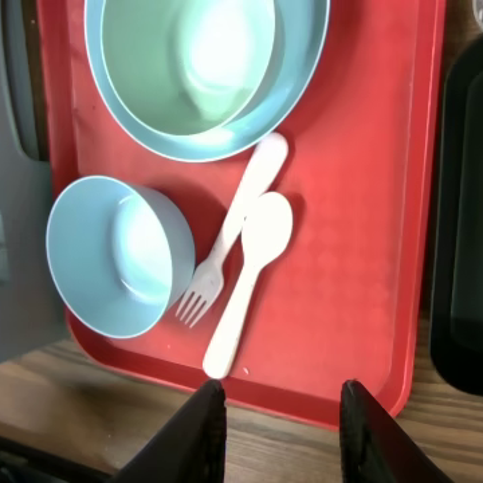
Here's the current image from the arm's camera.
| the white spoon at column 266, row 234 z-depth (mm) | 298 |
| the white spoon left-right offset from the fingertips (mm; positive means right) | -12 |
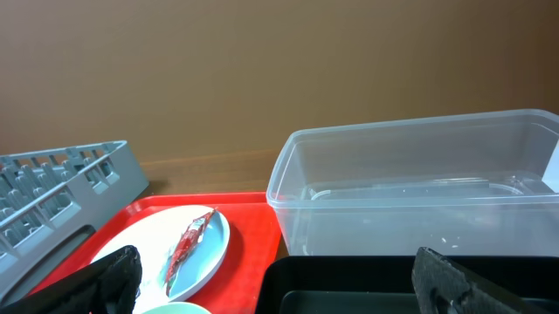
| the black tray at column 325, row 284 z-depth (mm) | 287 |
| the plate at column 154, row 234 left-right offset from the fingertips (mm; positive means right) | -186 |
